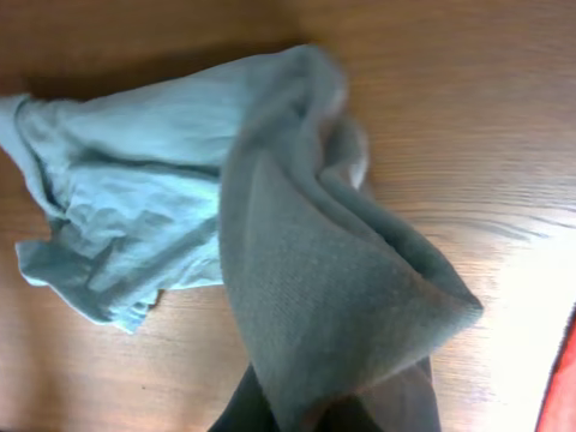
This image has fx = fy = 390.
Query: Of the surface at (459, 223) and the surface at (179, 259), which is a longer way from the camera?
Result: The surface at (179, 259)
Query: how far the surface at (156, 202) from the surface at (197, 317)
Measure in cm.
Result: Roughly 12.3 centimetres
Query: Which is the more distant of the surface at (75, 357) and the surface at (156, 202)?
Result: The surface at (75, 357)
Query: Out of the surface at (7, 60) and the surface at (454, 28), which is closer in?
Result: The surface at (454, 28)
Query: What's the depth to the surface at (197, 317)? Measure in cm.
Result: Roughly 35.0 centimetres
